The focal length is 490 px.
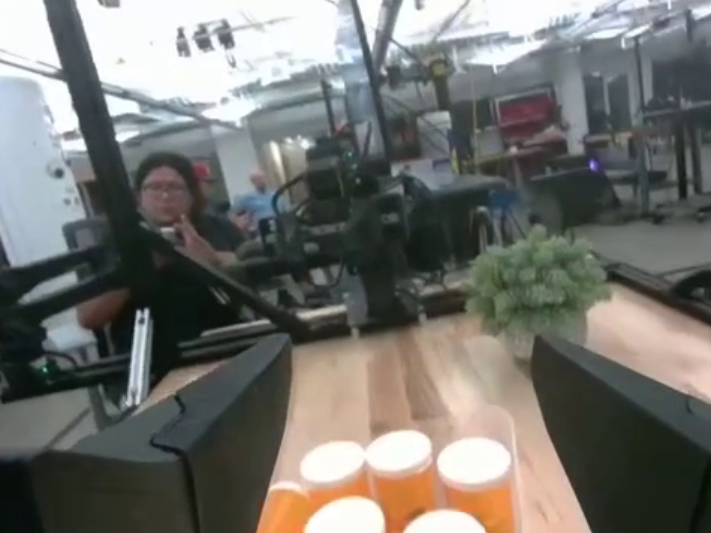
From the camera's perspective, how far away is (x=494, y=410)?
47.0 cm

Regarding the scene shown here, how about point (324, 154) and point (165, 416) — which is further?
point (324, 154)

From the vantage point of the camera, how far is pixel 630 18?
3.751 metres

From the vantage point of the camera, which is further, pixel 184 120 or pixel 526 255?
pixel 184 120

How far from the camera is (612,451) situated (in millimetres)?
75

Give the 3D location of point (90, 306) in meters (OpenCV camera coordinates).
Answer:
(-0.489, 0.073, 0.901)

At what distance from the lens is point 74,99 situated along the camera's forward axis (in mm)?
688

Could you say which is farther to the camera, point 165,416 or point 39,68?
point 39,68

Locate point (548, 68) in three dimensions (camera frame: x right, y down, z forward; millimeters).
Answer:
(1583, -1626, 3926)

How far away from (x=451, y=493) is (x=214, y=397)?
10.62 inches

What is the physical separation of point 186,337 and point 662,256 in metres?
3.270

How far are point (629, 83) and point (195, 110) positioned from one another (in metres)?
3.685

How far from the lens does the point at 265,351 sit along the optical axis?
0.310 ft

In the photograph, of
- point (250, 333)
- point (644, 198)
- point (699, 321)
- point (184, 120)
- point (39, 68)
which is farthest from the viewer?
point (184, 120)

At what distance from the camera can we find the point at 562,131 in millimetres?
4005

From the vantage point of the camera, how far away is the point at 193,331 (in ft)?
2.810

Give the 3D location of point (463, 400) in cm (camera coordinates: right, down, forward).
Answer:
(11.2, 14.0, 50.2)

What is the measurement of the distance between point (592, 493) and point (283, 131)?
459.7 cm

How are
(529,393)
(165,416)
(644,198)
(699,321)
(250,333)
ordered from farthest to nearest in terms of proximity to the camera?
1. (644,198)
2. (250,333)
3. (699,321)
4. (529,393)
5. (165,416)

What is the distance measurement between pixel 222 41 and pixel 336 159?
423.3 cm

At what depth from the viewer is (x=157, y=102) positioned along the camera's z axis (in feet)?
14.129

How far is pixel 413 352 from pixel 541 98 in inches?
155.00

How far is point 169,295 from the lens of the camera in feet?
2.641
